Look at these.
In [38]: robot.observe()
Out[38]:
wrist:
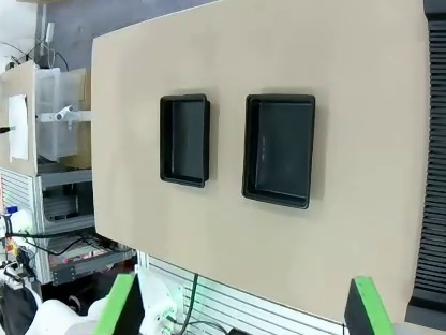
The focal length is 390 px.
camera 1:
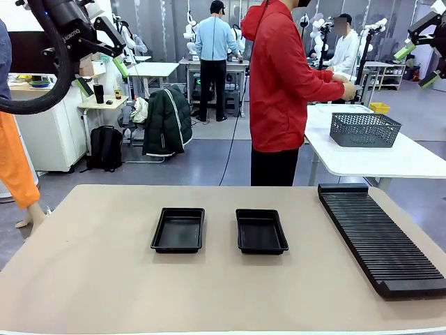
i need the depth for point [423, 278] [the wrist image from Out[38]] Looks like 507 millimetres.
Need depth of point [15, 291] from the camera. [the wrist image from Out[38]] Depth: 1904 millimetres.
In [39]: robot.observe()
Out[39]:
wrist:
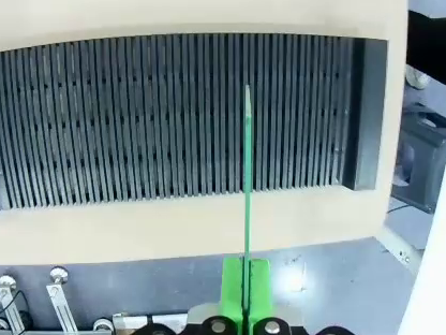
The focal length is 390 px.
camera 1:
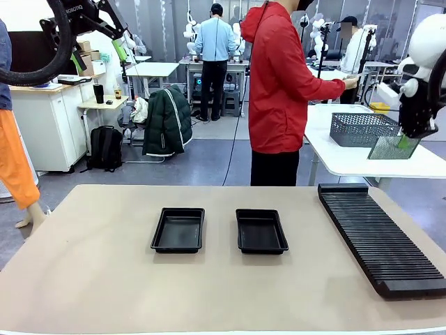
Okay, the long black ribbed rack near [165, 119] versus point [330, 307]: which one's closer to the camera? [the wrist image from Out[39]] That's the long black ribbed rack near [165, 119].
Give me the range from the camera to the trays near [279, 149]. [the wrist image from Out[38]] Around 687 millimetres.
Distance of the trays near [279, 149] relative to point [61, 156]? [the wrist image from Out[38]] I get 1783 millimetres.
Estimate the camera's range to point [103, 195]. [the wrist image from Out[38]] Roughly 1098 millimetres.
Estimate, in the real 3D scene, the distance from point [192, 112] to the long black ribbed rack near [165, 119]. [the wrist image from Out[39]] 29 millimetres or so.
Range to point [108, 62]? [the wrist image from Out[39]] It's about 370 millimetres away.
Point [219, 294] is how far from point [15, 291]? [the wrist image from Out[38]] Looks like 1526 millimetres.
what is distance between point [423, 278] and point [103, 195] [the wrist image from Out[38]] approx 888 millimetres
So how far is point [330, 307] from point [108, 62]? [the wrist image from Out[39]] The distance is about 1703 millimetres.
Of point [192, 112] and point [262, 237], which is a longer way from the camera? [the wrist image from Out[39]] I'd go with point [262, 237].
